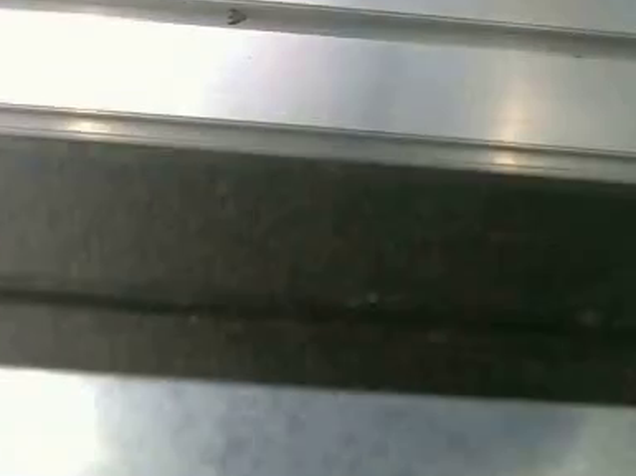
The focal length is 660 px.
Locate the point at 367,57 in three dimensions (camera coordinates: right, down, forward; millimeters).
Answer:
(16, -59, 213)

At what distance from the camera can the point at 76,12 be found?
20.6 cm

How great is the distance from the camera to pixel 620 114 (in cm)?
21.7

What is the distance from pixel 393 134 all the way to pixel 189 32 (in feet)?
0.24

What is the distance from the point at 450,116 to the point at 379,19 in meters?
0.04

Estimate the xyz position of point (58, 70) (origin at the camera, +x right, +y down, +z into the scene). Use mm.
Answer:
(-83, -54, 203)

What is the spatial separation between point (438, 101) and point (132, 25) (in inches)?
4.03

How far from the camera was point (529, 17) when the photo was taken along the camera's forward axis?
21.8cm

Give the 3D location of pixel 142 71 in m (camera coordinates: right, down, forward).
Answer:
(-0.056, -0.053, 0.206)

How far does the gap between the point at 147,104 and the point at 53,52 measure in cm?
3.5

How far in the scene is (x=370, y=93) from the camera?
0.21 meters

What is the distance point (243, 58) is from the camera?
0.689 ft

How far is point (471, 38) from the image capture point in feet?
0.71

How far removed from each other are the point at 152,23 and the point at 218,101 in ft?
0.11

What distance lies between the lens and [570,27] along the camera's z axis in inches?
8.60

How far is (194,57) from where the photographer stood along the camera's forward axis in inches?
8.21

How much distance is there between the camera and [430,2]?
0.21 metres

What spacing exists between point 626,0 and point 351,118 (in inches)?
3.98
